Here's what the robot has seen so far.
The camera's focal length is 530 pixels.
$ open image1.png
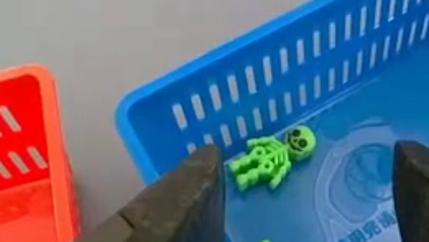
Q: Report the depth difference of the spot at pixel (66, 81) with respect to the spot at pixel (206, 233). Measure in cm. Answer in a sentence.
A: Measured from the camera, the spot at pixel (66, 81) sits behind the spot at pixel (206, 233) by 15.6 centimetres.
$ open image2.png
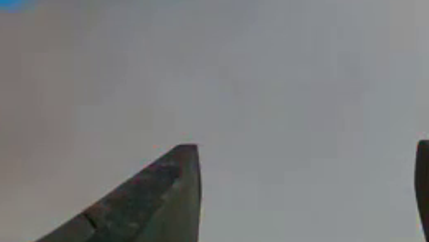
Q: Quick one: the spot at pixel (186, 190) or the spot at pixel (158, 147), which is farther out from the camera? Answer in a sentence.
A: Of the spot at pixel (158, 147) and the spot at pixel (186, 190), the more distant from the viewpoint is the spot at pixel (158, 147).
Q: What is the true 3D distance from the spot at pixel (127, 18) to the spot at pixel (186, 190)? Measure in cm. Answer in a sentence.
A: As the crow flies, the spot at pixel (127, 18) to the spot at pixel (186, 190) is 10.5 centimetres.
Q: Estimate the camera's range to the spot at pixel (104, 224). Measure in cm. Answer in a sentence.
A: In this image, the depth of the spot at pixel (104, 224) is roughly 7.3 centimetres.
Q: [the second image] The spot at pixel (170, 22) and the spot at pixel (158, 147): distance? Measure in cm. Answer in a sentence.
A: A string stretched from the spot at pixel (170, 22) to the spot at pixel (158, 147) would measure 4.3 centimetres.
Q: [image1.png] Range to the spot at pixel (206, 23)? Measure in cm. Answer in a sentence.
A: The camera is separated from the spot at pixel (206, 23) by 25.0 centimetres.
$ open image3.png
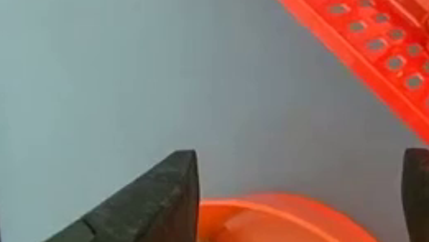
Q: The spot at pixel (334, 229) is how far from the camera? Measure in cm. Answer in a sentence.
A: The depth at the spot at pixel (334, 229) is 16.5 centimetres.
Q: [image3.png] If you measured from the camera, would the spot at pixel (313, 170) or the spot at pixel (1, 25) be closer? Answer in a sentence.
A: Between the spot at pixel (313, 170) and the spot at pixel (1, 25), the one closer to the camera is the spot at pixel (313, 170).
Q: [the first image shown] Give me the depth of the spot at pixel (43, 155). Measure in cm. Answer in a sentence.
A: The photo places the spot at pixel (43, 155) at a depth of 20.7 centimetres.
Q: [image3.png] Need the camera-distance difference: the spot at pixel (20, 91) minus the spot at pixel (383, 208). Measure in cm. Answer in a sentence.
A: How much farther the spot at pixel (20, 91) is than the spot at pixel (383, 208) from the camera: 6.8 centimetres.
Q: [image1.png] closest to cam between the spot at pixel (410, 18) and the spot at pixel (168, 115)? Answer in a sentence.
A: Between the spot at pixel (410, 18) and the spot at pixel (168, 115), the one that comes first in depth is the spot at pixel (168, 115).
